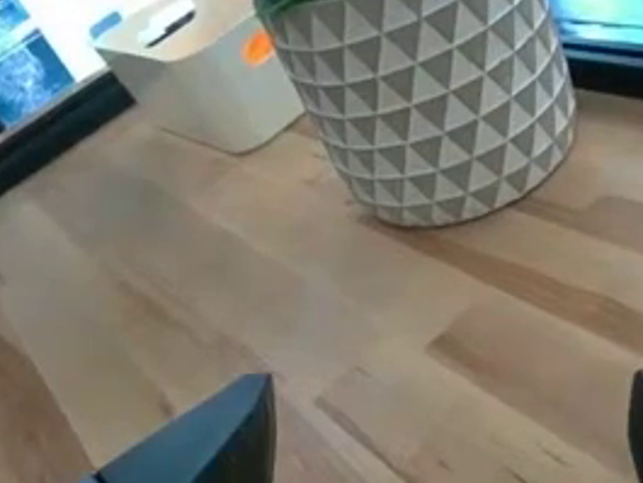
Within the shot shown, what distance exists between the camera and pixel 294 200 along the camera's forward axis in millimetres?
486

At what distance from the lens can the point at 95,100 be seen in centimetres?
77.3

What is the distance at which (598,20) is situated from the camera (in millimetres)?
2400

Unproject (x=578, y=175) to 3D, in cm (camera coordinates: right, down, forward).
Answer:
(12.8, -3.2, 38.2)

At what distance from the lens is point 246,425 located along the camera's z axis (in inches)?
3.45

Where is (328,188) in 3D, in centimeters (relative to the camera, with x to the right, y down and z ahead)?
(0.6, -3.2, 48.0)

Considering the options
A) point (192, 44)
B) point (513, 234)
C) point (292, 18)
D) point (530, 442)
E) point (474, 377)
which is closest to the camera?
point (530, 442)

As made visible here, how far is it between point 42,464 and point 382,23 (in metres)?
0.26

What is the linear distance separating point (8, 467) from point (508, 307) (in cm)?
25.7

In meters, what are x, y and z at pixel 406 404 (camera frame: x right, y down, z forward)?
(0.035, 0.065, 0.313)

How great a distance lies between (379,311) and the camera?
14.40 inches

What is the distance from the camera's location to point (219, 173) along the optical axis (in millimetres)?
562

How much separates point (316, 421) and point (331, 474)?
31mm

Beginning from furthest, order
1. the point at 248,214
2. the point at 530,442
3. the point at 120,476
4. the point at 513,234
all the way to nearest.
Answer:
the point at 248,214 → the point at 513,234 → the point at 530,442 → the point at 120,476

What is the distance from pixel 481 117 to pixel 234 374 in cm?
16.6

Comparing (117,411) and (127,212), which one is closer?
(117,411)

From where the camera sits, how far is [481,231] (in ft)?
1.25

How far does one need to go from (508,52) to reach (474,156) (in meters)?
0.05

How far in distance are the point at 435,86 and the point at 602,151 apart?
0.11m

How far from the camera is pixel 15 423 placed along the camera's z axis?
425 millimetres

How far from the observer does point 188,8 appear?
704 mm

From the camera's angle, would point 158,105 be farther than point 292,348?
Yes

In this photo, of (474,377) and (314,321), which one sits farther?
(314,321)
